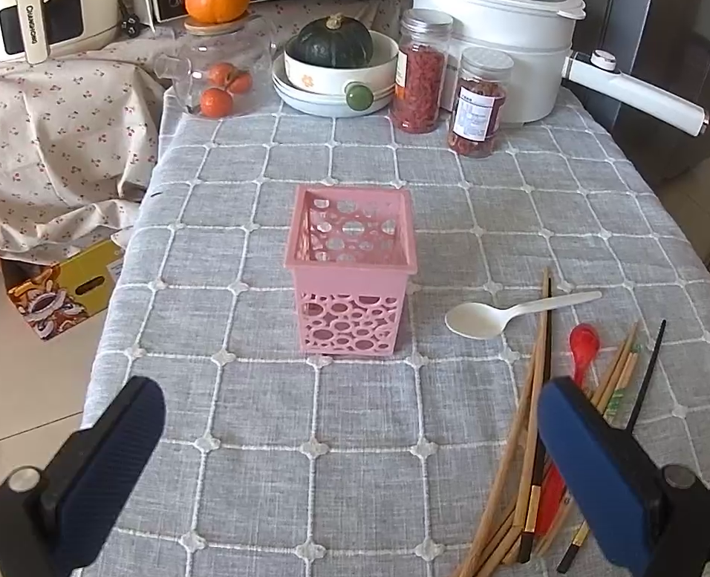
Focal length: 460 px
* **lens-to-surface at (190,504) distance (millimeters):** 252
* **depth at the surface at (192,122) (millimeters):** 530
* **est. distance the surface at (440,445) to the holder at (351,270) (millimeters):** 131
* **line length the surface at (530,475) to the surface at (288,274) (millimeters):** 245
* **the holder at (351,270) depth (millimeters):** 259
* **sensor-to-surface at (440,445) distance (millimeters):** 287
